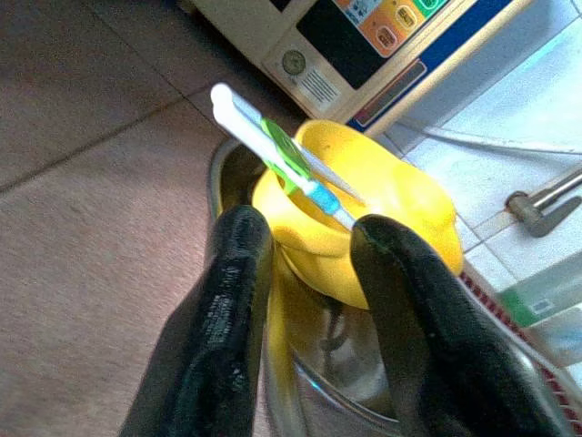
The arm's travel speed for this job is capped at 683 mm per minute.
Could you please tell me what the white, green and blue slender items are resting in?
In the yellow container
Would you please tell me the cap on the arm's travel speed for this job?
683 mm per minute
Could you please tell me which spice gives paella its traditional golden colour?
Saffron
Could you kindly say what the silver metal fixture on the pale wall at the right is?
It is a water tap.
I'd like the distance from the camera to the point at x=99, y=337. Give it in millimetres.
I'd say 105mm.
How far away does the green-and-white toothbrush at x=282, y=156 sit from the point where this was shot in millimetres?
Roughly 129mm from the viewpoint.
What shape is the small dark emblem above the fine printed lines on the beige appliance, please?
Round
